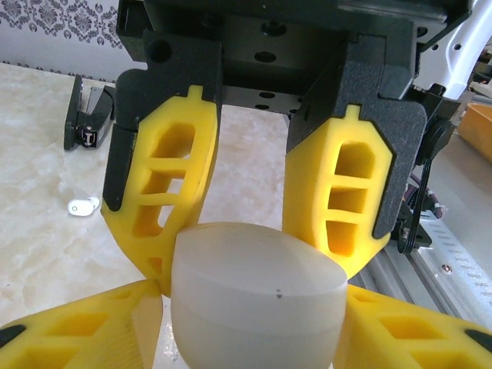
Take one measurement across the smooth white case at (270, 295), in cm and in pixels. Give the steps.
Real size ≈ 3.8 cm
Endpoints: (171, 295), (346, 295)
Size in pixels = 346 - 171 = 175 px
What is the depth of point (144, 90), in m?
0.078
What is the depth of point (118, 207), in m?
0.085
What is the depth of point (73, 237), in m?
0.253
